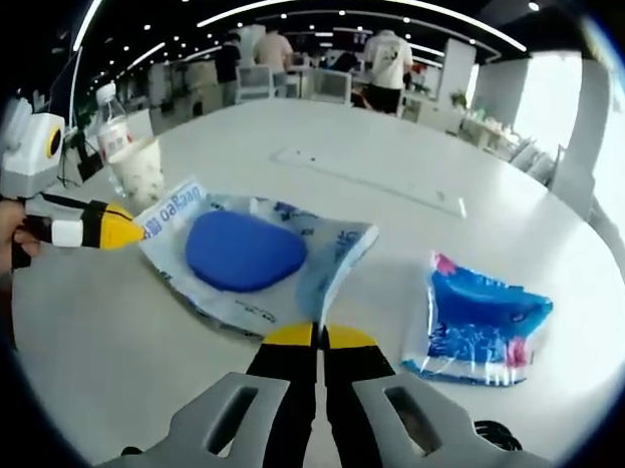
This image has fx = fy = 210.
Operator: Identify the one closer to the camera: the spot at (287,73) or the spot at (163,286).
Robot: the spot at (163,286)
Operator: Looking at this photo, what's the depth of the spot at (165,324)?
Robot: 12 centimeters
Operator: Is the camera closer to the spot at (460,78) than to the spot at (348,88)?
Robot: no
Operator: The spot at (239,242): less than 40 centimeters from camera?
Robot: yes
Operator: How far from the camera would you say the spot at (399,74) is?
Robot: 169 centimeters
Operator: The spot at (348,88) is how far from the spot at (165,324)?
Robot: 227 centimeters
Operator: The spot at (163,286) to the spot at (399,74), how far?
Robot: 259 centimeters
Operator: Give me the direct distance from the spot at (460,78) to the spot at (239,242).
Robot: 585 centimeters
